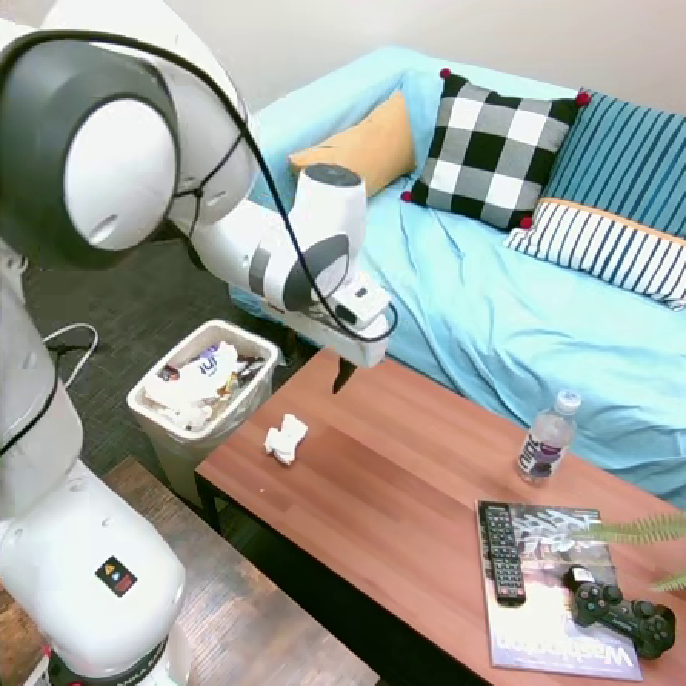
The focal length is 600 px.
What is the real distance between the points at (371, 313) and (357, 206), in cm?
13.6
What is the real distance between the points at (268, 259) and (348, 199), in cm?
11.4
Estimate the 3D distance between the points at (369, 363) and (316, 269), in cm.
20.2
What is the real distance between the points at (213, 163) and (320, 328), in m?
0.417
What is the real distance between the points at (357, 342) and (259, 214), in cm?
22.1
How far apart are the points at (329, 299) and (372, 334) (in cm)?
7.3
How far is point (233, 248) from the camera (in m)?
0.659
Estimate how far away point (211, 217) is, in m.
0.472
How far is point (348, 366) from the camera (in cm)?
84.1
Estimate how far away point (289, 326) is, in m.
0.879
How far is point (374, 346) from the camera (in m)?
0.776
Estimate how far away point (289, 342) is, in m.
0.901
